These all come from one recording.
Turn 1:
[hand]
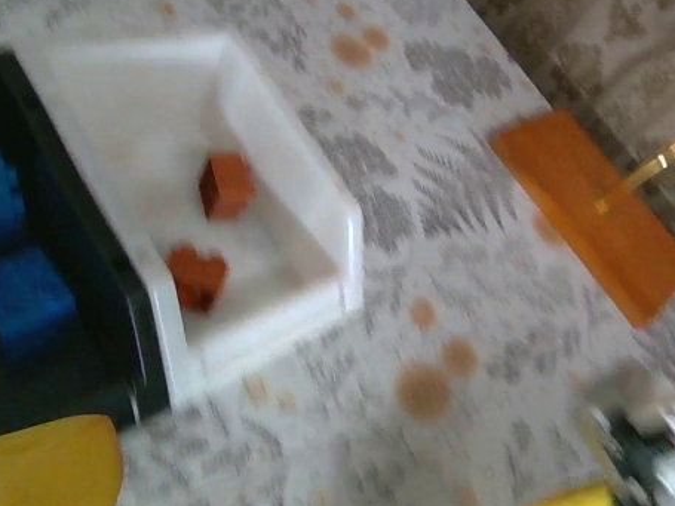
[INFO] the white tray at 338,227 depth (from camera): 32.2 cm
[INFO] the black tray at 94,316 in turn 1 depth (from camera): 28.6 cm
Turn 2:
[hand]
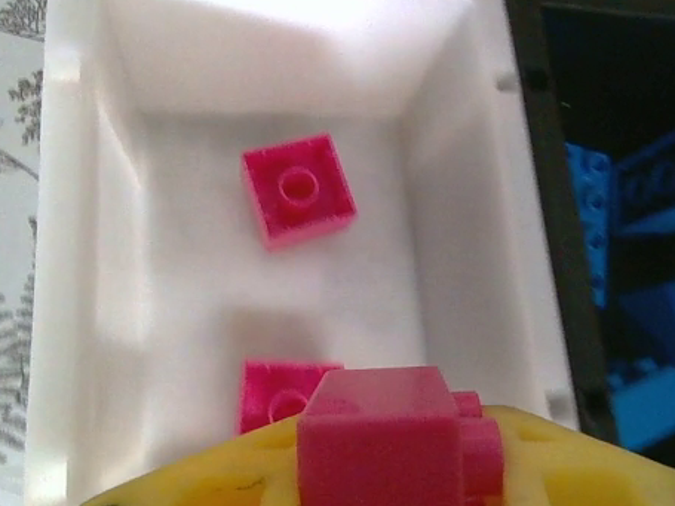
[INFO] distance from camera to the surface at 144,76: 18.5 cm
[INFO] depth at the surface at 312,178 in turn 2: 19.8 cm
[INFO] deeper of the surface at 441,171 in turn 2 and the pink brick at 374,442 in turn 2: the surface at 441,171 in turn 2
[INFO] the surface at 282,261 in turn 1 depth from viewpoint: 37.2 cm
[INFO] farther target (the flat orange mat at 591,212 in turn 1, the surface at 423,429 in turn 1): the flat orange mat at 591,212 in turn 1
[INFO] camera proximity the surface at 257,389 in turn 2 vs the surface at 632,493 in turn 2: the surface at 632,493 in turn 2
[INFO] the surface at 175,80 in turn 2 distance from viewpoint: 19.0 cm
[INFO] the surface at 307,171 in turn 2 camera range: 19.9 cm
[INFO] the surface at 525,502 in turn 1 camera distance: 35.7 cm
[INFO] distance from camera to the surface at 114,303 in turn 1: 25.5 cm
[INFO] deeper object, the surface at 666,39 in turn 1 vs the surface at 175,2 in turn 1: the surface at 666,39 in turn 1
